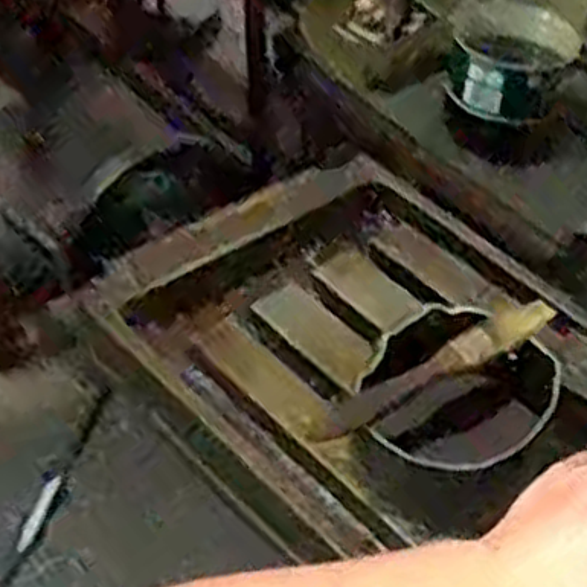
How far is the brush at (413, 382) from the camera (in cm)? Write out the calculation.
Edges: (316, 442), (546, 304)
Actual size across the line of sight ≈ 14.5 cm
Size in pixels = √((546 - 316)² + (442 - 304)²) = 268 px
Focal length ≈ 1060 px
Distance = focal length × actual size / size in pixels = 1060 × 14.5 / 268 = 57.4 cm
